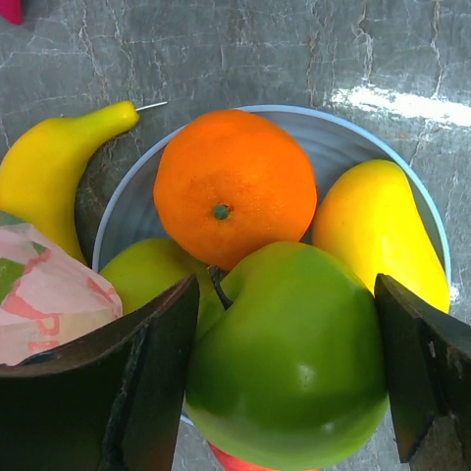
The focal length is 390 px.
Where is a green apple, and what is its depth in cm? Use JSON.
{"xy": [286, 392], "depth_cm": 10.4}
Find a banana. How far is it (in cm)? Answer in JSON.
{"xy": [42, 167], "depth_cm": 19.5}
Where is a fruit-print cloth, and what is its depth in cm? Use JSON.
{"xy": [39, 299], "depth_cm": 11.6}
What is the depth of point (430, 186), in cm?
22.9
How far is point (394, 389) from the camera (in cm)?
12.0
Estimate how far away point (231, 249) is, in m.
0.164
